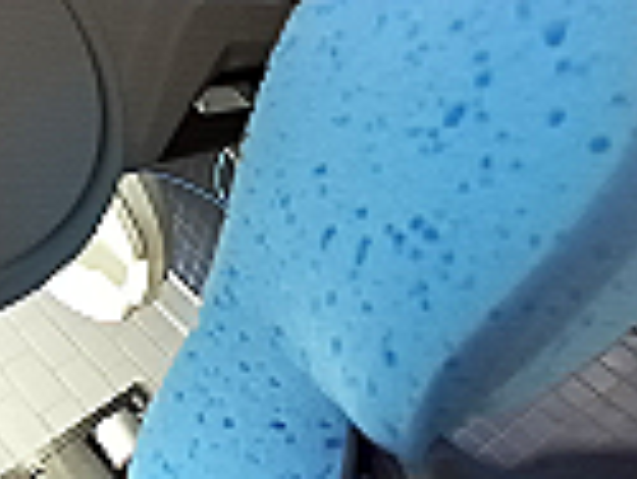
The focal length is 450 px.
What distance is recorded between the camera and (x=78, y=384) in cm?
103.1

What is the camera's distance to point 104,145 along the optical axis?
14.6cm

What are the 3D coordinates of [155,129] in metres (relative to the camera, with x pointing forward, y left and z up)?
(0.198, 0.073, 0.049)

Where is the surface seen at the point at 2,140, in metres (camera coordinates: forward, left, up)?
(0.122, 0.088, 0.028)

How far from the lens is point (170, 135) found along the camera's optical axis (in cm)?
20.9

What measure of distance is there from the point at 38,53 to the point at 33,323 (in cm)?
117.6

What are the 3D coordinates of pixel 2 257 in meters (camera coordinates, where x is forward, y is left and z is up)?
(0.125, 0.091, -0.005)

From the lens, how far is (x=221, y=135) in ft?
0.80

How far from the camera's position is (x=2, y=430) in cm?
93.6

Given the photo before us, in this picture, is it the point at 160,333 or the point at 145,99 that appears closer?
the point at 145,99

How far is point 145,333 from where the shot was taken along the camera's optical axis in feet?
3.79

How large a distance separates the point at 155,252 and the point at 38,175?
0.56m

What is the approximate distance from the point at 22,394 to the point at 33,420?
2.60 inches

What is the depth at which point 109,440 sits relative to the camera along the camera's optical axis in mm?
959

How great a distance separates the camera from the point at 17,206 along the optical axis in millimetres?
127

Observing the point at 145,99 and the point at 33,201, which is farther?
the point at 145,99

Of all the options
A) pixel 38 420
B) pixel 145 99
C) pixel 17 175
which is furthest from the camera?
pixel 38 420

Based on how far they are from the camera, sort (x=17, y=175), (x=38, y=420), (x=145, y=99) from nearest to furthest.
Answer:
(x=17, y=175) < (x=145, y=99) < (x=38, y=420)

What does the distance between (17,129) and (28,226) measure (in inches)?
1.10

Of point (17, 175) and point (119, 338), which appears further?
point (119, 338)

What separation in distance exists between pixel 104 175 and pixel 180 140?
0.256 ft

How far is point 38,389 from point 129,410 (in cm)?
21.5

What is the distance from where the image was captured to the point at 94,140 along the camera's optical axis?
0.461 ft
